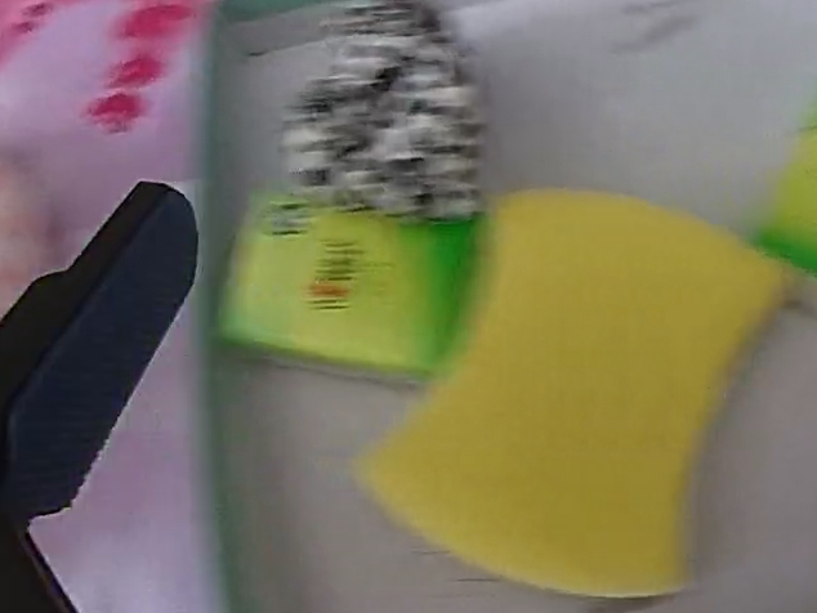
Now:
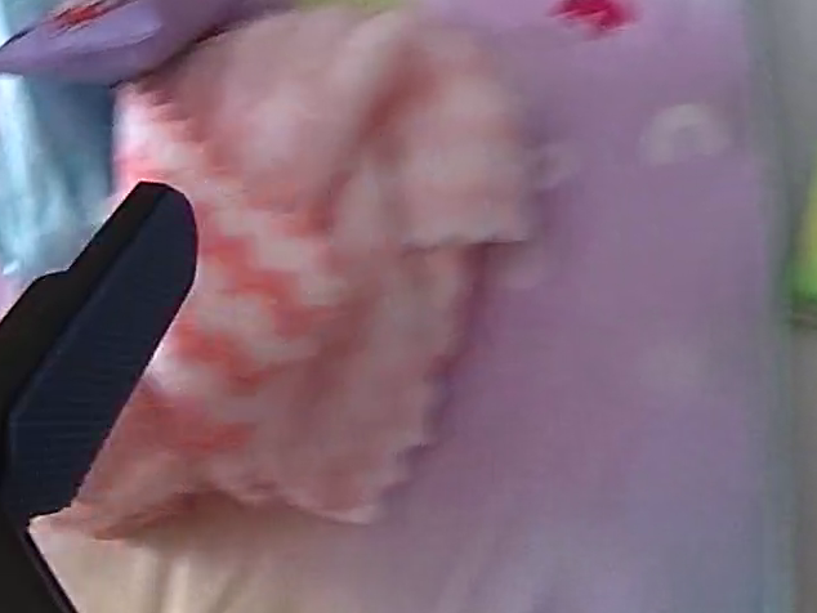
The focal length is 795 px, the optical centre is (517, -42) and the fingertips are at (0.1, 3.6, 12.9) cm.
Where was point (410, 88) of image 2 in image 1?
out of view
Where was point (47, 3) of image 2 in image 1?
out of view
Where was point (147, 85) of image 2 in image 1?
out of view
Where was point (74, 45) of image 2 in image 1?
out of view
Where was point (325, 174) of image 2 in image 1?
out of view
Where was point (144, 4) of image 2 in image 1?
out of view
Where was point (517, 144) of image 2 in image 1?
[36, 233]
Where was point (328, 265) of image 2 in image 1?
out of view
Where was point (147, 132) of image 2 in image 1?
out of view
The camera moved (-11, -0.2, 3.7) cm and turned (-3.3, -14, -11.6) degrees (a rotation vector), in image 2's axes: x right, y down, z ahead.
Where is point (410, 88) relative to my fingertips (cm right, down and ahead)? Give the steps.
In image 1: out of view, so can't triangulate
Depth ≈ 19.8 cm
Right of the camera = (x − centre x) × depth ÷ focal length = (410 − 517) × 19.8 ÷ 795 = -2.7 cm
Down from the camera = (y − centre y) × depth ÷ focal length = (88 − (-42)) × 19.8 ÷ 795 = 3.2 cm
Offset = (right, down, depth) − fingertips = (-2.7, 3.2, 19.8) − (0.1, 3.6, 12.9) = (-2.8, -0.4, 6.9) cm
Between the fingers? no
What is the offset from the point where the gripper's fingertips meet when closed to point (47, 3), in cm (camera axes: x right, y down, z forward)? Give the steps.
In image 1: out of view, so can't triangulate
Depth ≈ 20.9 cm
Right of the camera ≈ -14.2 cm
Down from the camera ≈ 1.3 cm
Offset = (right, down, depth) − fingertips = (-14.2, 1.3, 20.9) − (0.1, 3.6, 12.9) = (-14.3, -2.3, 8.0) cm
Between the fingers? no
